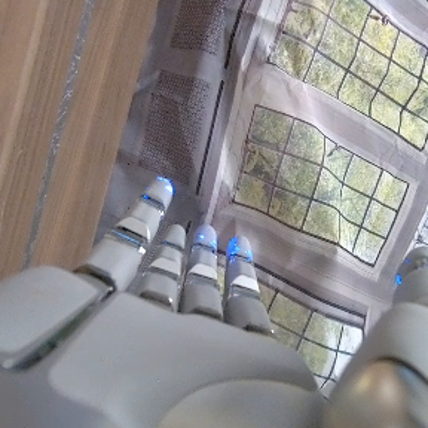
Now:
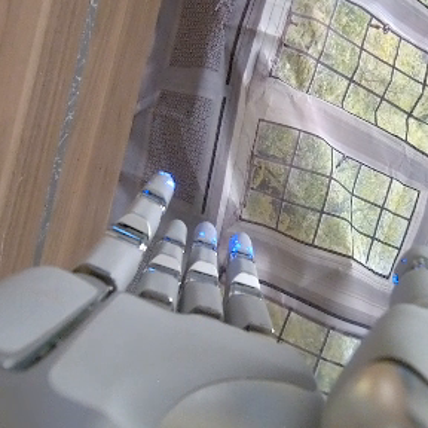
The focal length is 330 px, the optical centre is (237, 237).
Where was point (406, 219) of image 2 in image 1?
[394, 210]
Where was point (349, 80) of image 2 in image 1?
[346, 71]
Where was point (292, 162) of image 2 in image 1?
[284, 149]
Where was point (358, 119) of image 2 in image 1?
[353, 110]
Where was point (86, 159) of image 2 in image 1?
[84, 136]
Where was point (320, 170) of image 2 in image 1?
[312, 158]
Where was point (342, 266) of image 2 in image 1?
[329, 252]
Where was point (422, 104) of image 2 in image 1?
[417, 98]
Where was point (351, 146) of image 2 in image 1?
[343, 136]
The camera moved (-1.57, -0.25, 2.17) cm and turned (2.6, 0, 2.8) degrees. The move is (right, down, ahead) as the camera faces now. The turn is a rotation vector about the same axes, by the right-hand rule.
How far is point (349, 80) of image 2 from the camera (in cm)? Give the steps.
In image 1: (346, 71)
Lens distortion: small, but non-square pixels can throw off triangulation
Depth by eye ≈ 56.8 cm
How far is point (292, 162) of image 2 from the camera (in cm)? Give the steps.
In image 1: (284, 149)
Lens distortion: small, but non-square pixels can throw off triangulation
Depth by eye ≈ 54.7 cm
